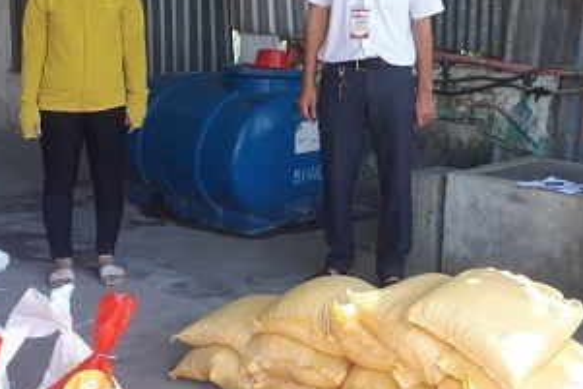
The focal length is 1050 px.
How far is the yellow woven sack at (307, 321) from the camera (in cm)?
345.5
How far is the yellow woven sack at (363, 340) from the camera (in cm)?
327.5
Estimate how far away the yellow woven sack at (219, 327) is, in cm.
368.0
